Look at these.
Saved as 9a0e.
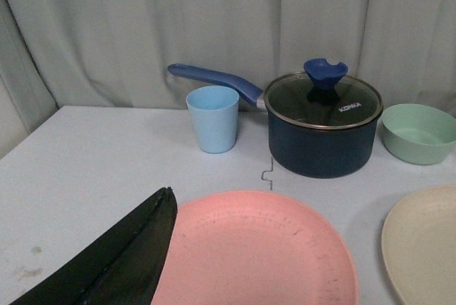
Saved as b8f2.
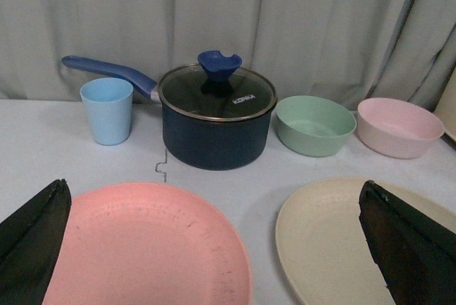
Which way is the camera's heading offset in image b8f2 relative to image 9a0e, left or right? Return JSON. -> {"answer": "right"}
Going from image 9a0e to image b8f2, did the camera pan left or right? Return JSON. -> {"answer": "right"}
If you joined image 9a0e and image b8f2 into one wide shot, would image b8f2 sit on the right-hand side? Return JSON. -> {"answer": "yes"}
